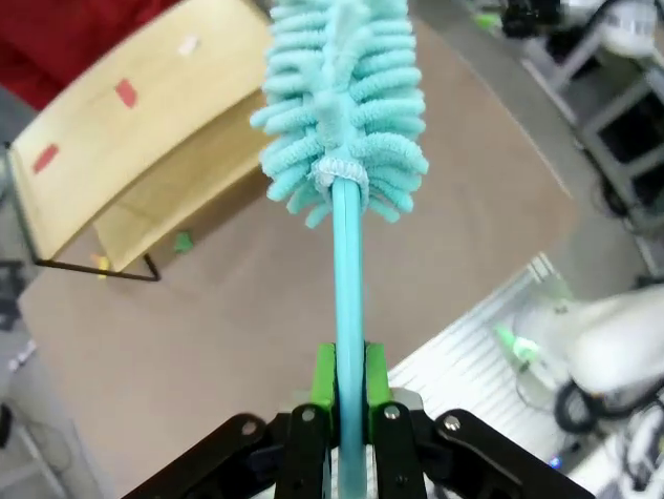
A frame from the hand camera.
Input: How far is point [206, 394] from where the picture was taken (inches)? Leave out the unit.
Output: 26.6
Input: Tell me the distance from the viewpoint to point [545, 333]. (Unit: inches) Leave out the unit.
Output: 27.2
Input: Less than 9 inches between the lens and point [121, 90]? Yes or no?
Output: no
